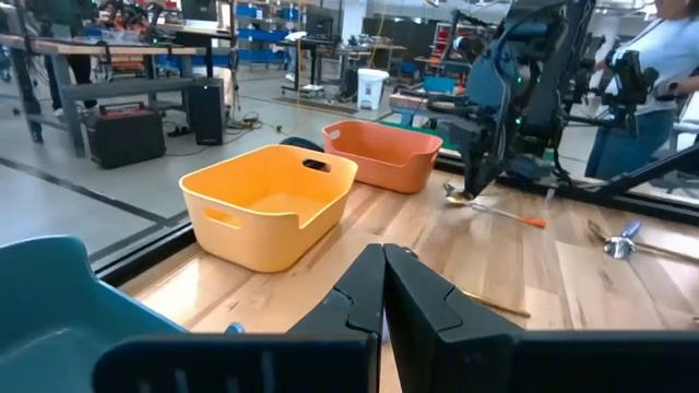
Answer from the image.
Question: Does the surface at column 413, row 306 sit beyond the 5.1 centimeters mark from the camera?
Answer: yes

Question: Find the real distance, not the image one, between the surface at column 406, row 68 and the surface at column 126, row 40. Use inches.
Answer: ~126.2 inches

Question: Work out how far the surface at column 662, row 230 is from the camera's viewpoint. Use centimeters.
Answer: ~57.7 centimeters

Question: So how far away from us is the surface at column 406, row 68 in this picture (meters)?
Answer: ~4.731 meters

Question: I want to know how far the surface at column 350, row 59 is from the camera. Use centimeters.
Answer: ~505.4 centimeters

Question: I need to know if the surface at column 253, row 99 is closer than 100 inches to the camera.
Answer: no

